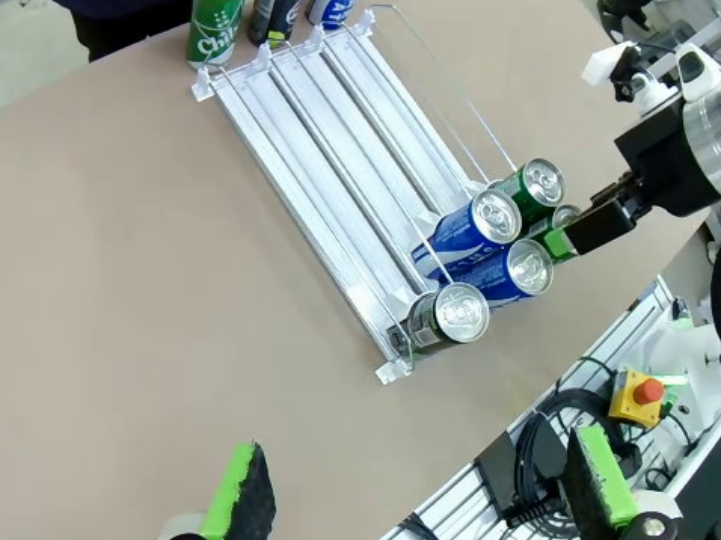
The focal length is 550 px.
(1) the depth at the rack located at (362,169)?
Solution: 59.5 centimeters.
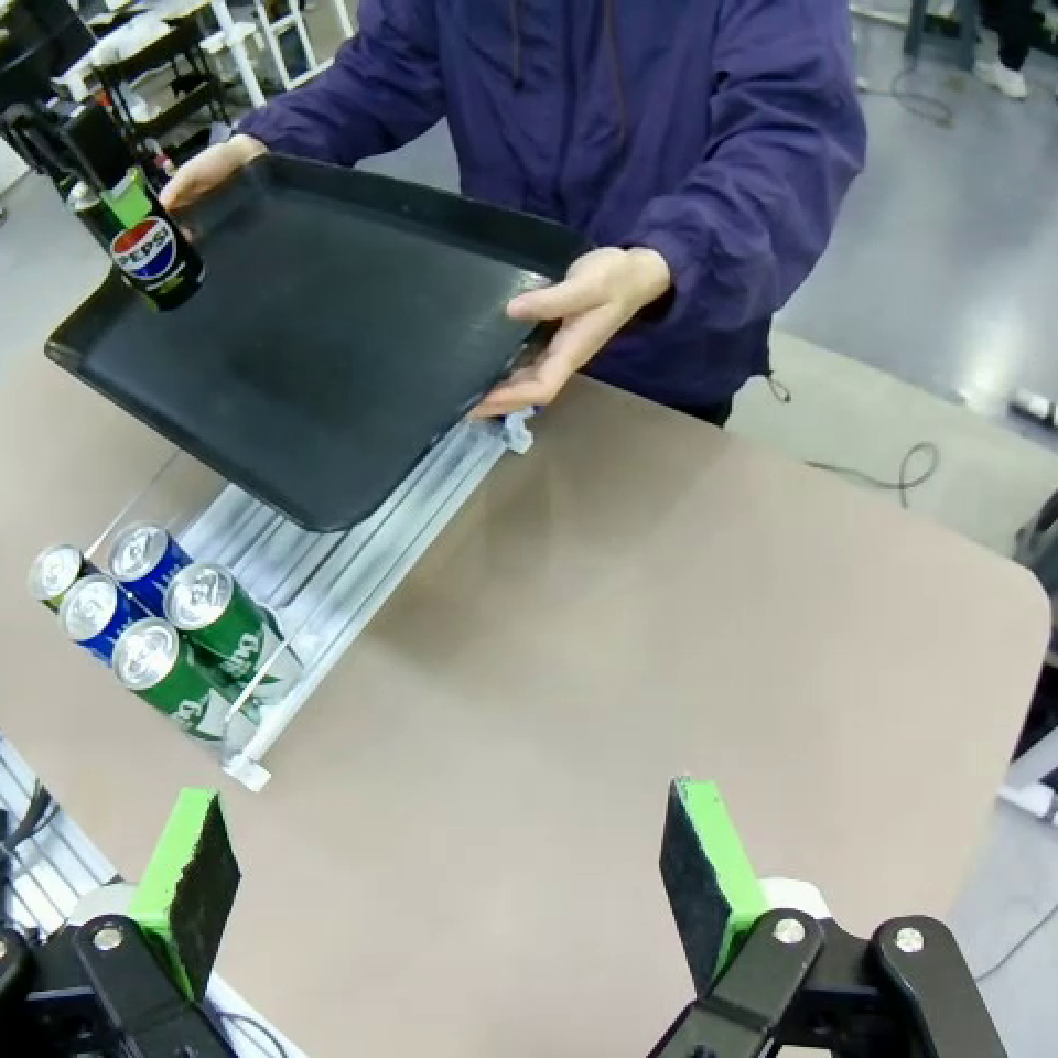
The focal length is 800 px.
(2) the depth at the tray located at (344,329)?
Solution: 56.4 centimeters.
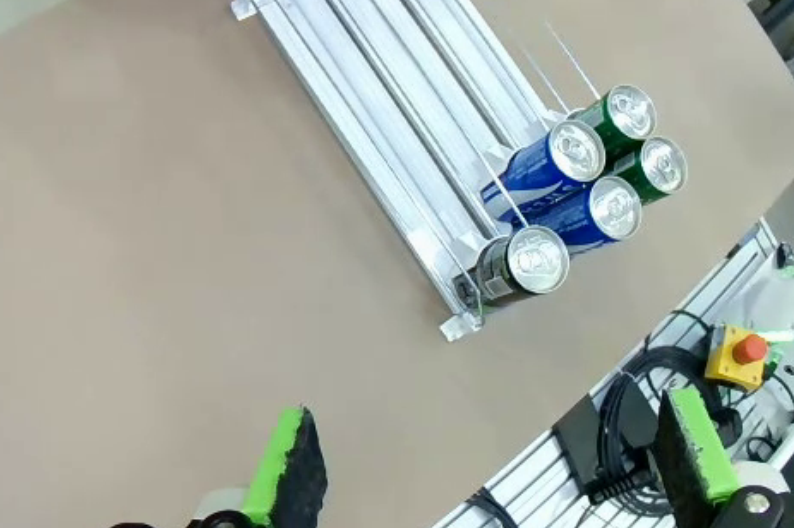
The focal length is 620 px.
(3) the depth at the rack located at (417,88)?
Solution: 59.5 centimeters.
